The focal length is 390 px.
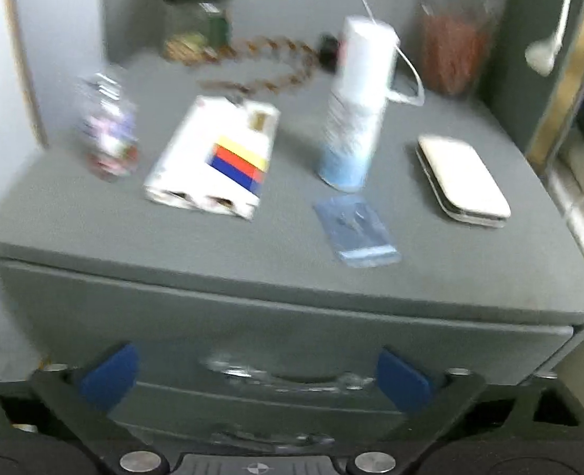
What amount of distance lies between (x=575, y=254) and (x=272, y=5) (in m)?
0.592

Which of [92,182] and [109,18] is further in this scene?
[109,18]

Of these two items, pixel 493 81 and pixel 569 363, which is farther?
pixel 493 81

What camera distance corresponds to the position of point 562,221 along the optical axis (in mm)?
362

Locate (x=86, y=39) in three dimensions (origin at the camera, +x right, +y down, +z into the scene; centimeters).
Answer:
(-30.7, -30.8, 47.6)

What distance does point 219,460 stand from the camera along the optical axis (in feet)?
0.187

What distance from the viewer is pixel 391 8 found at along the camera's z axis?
0.585 metres

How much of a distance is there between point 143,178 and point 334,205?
17.3cm

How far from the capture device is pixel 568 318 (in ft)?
0.904

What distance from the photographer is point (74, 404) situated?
0.069m

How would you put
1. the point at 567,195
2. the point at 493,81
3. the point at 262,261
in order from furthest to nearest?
the point at 493,81 → the point at 567,195 → the point at 262,261

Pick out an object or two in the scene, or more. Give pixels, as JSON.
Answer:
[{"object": "nightstand", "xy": [219, 292]}]

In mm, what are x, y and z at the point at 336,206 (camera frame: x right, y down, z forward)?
(38, -26, 327)

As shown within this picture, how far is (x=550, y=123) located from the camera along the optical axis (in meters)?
0.451

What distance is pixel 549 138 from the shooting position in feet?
1.520

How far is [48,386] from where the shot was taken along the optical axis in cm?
7.4

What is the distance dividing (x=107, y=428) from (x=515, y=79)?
62.5cm

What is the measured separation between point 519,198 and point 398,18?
1.348 feet
